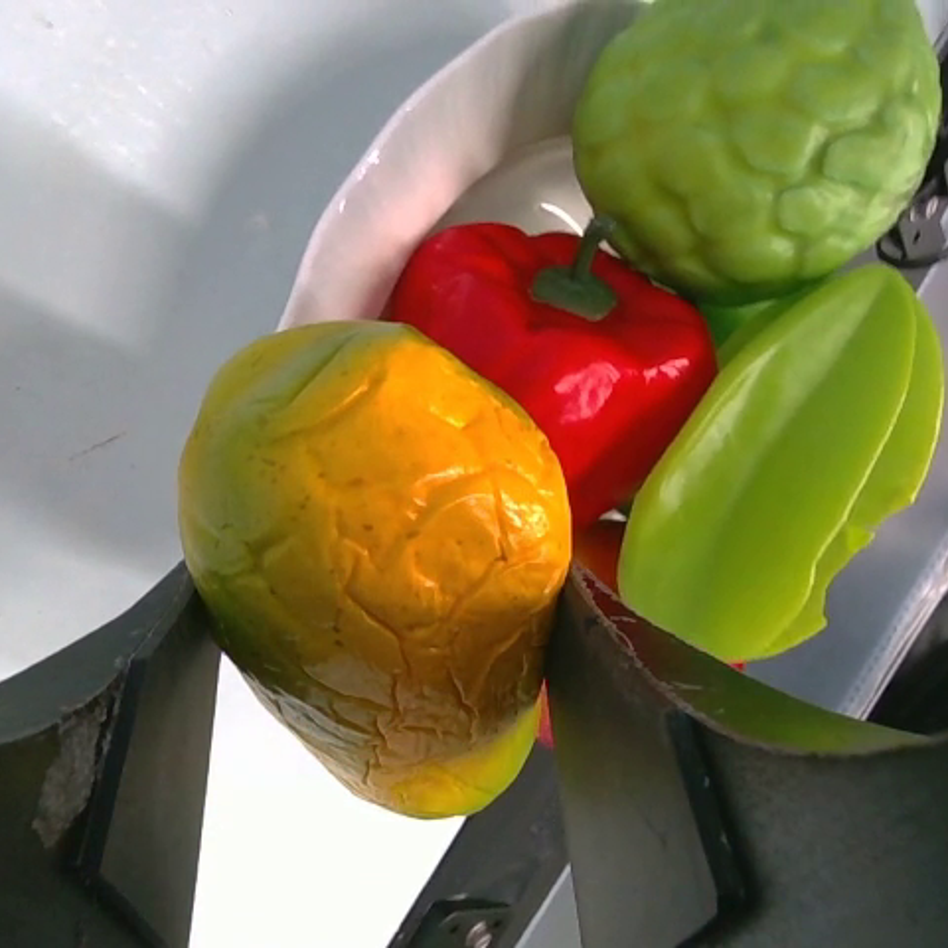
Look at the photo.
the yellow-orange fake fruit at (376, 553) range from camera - 10.4 cm
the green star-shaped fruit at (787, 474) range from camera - 16.3 cm
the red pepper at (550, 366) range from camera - 16.1 cm
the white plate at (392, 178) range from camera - 16.4 cm
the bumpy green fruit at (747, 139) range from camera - 15.0 cm
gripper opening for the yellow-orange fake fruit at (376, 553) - 5.8 cm
